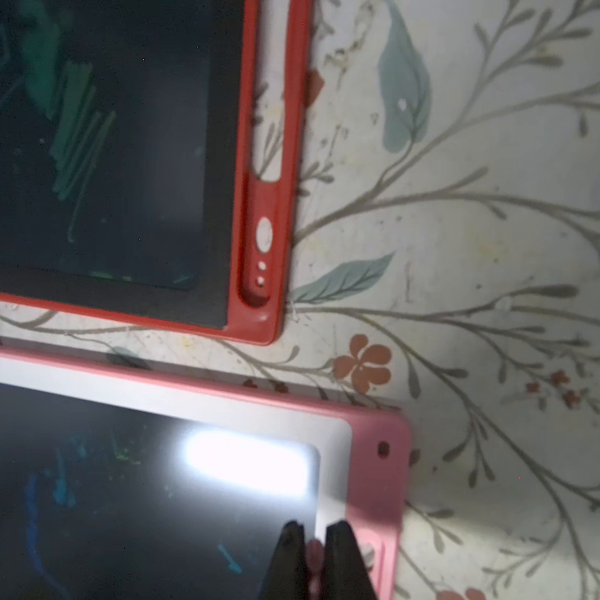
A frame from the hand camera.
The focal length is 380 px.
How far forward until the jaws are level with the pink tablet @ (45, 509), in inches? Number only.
1.2
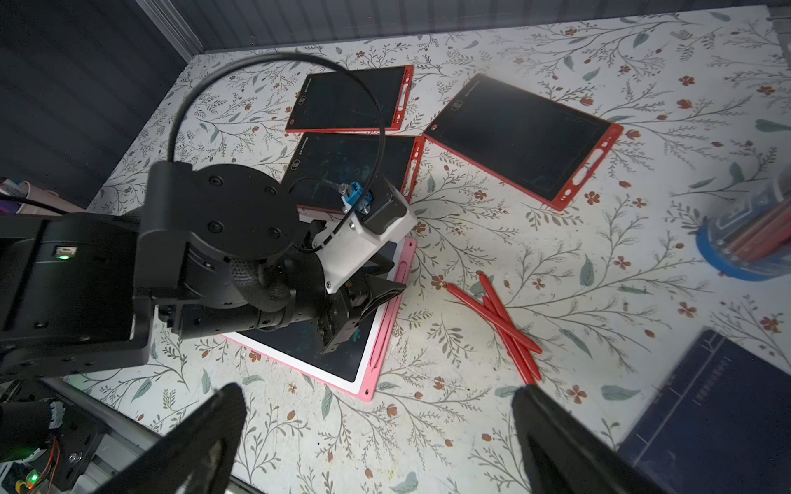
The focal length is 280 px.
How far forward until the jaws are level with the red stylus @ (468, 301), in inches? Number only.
7.6
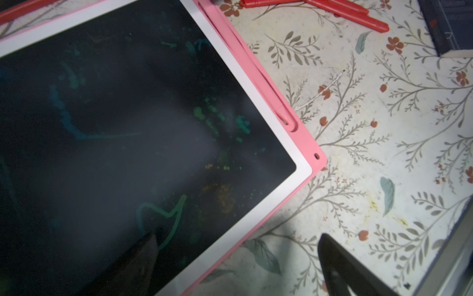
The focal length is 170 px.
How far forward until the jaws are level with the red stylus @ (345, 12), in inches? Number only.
5.1
